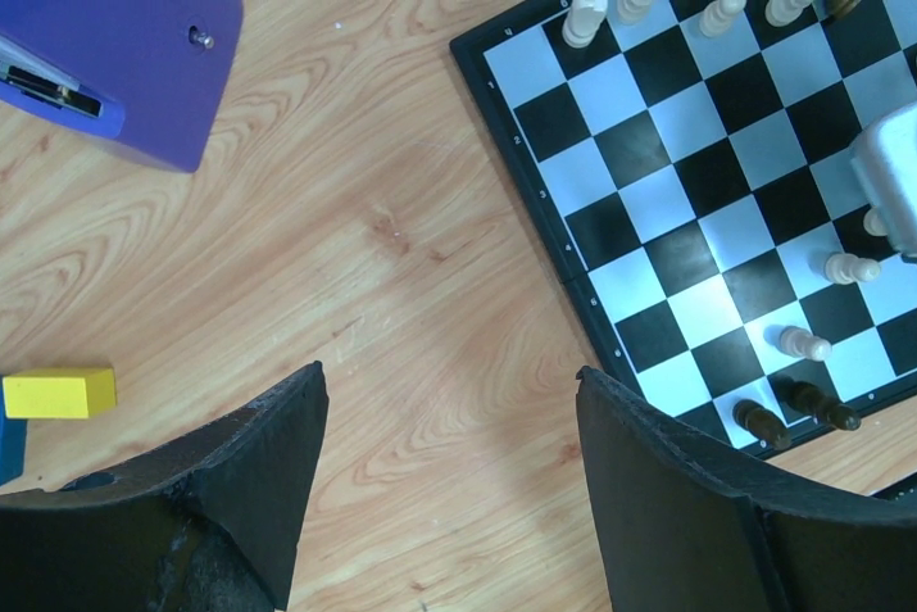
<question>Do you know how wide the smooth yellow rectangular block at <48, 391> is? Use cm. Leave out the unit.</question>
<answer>2.9</answer>
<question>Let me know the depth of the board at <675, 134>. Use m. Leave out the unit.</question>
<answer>0.291</answer>
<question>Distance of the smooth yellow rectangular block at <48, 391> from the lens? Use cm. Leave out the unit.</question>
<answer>31.7</answer>
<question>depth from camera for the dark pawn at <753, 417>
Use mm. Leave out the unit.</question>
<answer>291</answer>
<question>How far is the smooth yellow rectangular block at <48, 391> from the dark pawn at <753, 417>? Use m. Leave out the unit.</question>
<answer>0.393</answer>
